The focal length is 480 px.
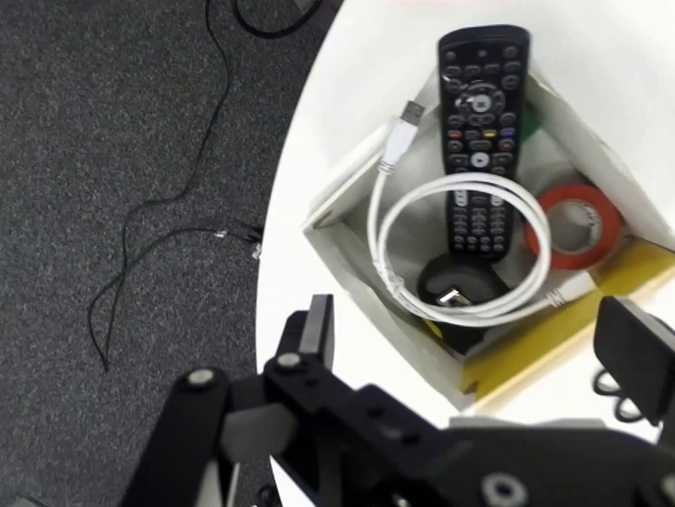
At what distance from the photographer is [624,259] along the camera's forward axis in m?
0.34

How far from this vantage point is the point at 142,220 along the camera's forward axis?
139.1 centimetres

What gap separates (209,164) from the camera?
1300mm

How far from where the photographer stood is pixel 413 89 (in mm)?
398

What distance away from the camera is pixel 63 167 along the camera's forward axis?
144.0 cm

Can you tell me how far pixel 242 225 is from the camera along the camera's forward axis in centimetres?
130.0

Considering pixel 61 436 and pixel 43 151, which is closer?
pixel 43 151

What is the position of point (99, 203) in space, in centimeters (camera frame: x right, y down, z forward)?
(-67.7, -14.2, 142.4)

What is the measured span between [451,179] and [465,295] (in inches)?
3.84

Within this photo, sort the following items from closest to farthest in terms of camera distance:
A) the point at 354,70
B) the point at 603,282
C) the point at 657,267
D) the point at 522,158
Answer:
the point at 657,267
the point at 603,282
the point at 522,158
the point at 354,70

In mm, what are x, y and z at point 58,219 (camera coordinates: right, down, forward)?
(-818, -101, 1476)

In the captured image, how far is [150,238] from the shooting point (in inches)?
54.84

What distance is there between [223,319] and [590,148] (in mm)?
1195

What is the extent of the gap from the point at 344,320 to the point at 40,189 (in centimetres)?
137.7

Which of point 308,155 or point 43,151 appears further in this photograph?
point 43,151

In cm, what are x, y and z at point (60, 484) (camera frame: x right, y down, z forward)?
(-91.4, 76.7, 166.2)

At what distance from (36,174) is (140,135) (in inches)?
14.89

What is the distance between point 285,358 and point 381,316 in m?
0.24

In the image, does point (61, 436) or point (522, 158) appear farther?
point (61, 436)

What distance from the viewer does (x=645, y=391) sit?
0.12 meters

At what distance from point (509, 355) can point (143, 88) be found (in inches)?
50.20

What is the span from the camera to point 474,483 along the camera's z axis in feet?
0.23

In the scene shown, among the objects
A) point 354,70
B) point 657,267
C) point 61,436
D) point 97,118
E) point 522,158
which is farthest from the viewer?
point 61,436
